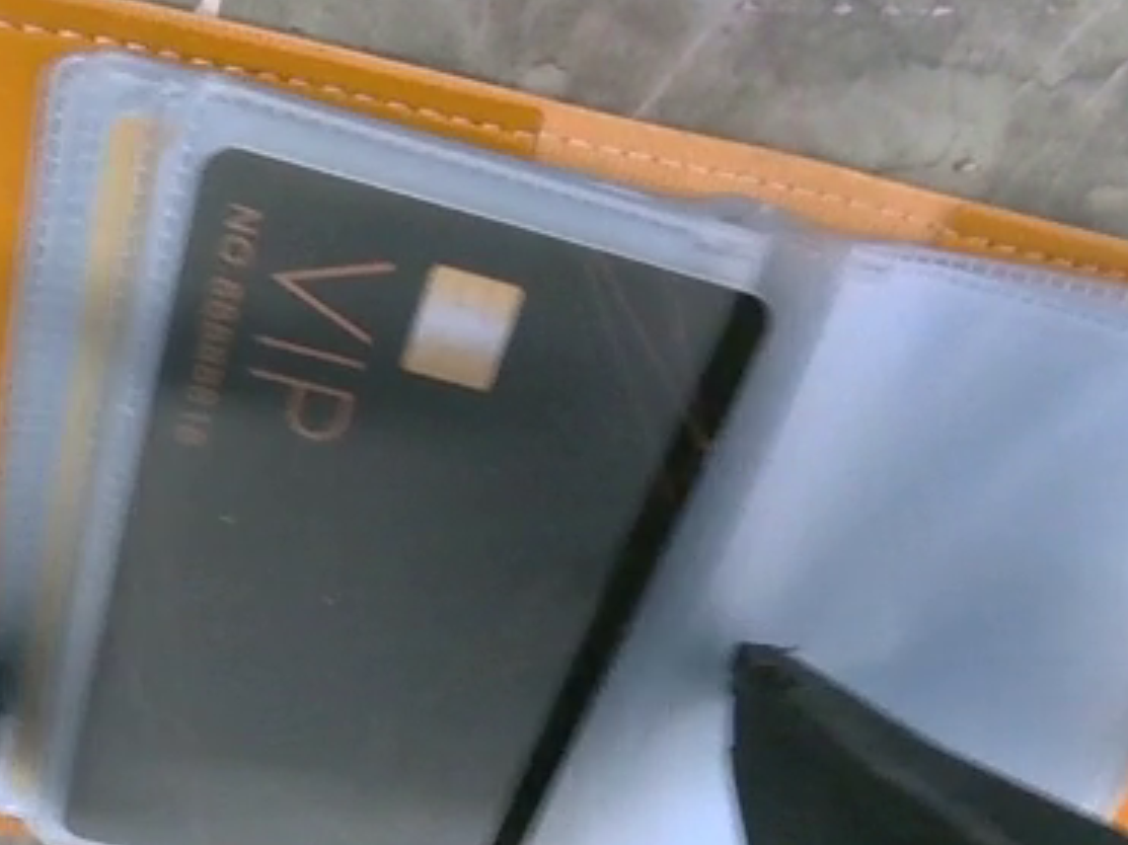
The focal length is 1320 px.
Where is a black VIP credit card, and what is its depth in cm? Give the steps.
Position in the image: (445, 387)
Edge pixels: (135, 485), (627, 621)
Size in pixels = sqrt((627 - 135)^2 + (621 - 485)^2) = 510 px
Real size ≈ 5.5 cm
Depth = focal length * real size / size in pixels = 1320 * 5.5 / 510 = 14.2 cm
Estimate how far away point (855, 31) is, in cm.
12.9
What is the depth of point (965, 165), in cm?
13.5
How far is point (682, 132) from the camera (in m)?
0.132
